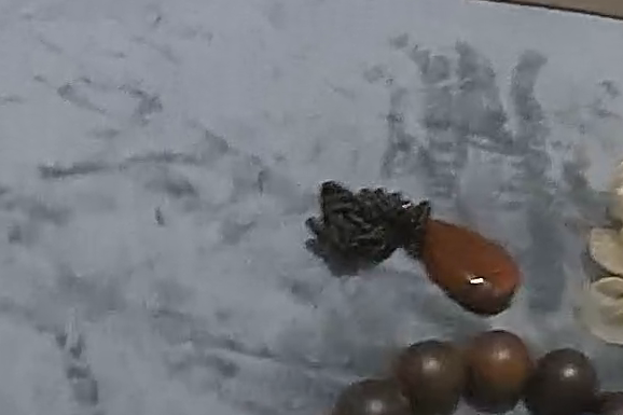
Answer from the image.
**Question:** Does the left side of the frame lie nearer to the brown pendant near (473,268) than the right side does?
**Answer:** no

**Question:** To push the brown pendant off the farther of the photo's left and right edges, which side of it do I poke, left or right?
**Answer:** right

